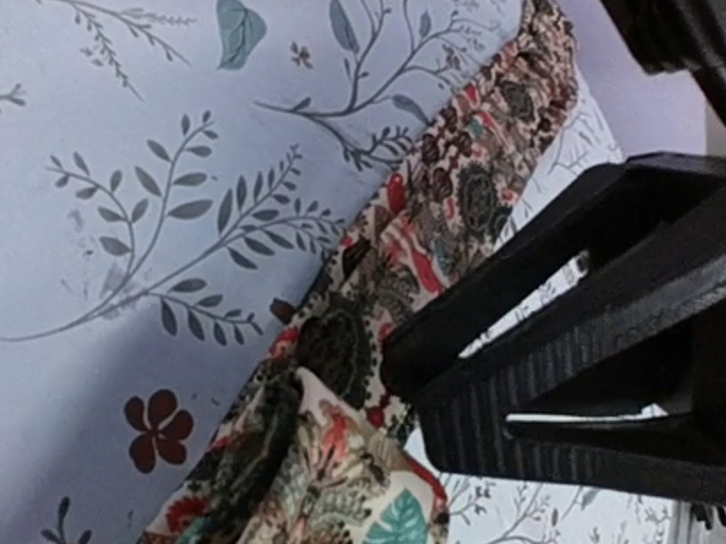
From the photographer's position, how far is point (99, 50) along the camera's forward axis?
0.131 meters

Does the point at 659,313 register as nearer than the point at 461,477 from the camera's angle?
Yes

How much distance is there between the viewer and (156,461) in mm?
110

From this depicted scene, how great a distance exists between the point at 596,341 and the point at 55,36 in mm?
133

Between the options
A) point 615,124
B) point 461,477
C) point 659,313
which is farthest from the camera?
point 615,124

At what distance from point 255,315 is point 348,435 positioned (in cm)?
5.7

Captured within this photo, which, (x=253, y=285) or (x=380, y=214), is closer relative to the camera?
(x=253, y=285)

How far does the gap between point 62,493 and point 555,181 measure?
0.323 m

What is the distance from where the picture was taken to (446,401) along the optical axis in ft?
0.331

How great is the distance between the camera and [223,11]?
170mm

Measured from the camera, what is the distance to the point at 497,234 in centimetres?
24.3

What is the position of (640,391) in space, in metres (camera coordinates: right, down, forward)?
(0.071, 0.030, 0.141)

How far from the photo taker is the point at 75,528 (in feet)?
0.304

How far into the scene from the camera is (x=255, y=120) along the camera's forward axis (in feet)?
0.541

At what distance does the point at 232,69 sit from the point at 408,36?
123 millimetres

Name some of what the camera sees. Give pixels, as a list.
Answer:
- tie (327, 481)

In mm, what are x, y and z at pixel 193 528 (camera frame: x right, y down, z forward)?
(-28, 42, 91)

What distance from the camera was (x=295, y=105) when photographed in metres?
0.182
